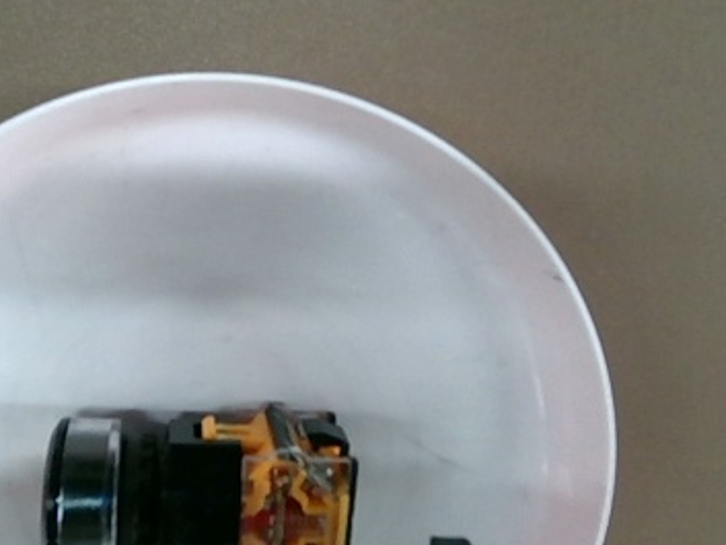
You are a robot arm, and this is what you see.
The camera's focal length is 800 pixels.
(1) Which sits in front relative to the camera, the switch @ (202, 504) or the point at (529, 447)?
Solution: Going with the switch @ (202, 504).
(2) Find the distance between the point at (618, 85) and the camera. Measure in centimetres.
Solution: It's roughly 19.7 centimetres from the lens.
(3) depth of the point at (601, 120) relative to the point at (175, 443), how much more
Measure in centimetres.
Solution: by 2.9 centimetres
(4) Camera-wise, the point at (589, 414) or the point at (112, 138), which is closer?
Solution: The point at (112, 138), by the look of it.
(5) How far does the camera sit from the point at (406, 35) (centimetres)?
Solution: The depth is 18.5 centimetres.
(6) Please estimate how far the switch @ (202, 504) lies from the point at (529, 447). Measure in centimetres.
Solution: Roughly 8.4 centimetres in a straight line.
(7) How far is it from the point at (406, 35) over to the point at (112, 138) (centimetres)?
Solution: Looks like 7.1 centimetres.
